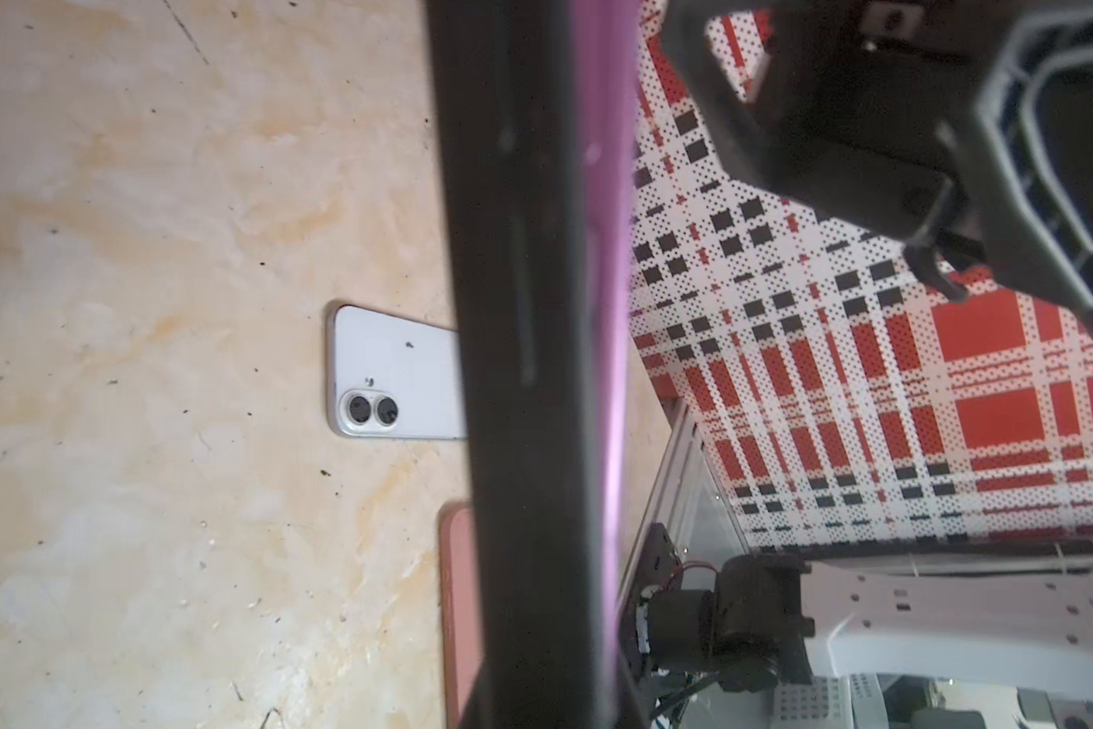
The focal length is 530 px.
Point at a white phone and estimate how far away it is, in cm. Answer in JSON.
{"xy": [396, 366], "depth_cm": 31.7}
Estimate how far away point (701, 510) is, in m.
0.676
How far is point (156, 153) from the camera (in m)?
0.240
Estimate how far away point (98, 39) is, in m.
0.231
